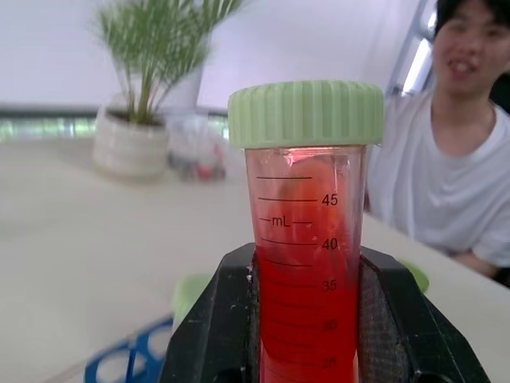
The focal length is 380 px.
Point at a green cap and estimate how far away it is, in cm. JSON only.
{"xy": [311, 113], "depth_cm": 7.1}
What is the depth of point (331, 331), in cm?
8.5
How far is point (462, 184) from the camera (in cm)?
81.2
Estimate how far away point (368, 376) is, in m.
0.08
